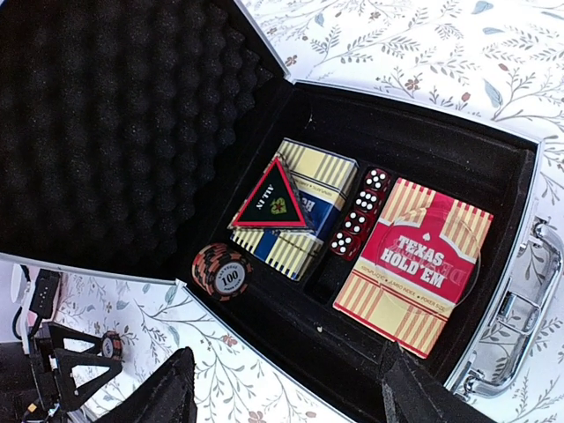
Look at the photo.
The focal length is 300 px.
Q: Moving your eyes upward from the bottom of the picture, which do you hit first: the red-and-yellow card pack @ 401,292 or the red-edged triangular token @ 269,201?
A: the red-and-yellow card pack
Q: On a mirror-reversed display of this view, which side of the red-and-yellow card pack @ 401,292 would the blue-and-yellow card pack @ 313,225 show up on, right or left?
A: right
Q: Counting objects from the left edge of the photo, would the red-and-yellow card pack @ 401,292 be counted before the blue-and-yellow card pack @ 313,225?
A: no
